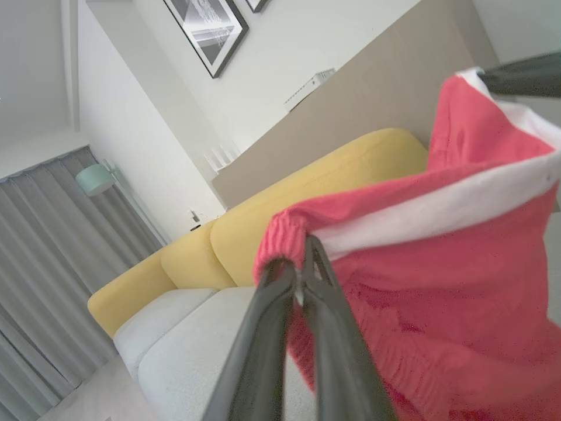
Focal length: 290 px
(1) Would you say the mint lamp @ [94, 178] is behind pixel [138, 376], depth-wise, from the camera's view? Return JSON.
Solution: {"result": true}
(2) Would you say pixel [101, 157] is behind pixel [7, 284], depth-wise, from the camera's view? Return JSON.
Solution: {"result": true}
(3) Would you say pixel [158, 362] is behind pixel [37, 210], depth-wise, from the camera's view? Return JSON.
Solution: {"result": false}
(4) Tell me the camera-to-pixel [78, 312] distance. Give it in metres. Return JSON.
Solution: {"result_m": 2.94}
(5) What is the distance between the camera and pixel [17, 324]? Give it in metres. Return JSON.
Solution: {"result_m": 2.67}
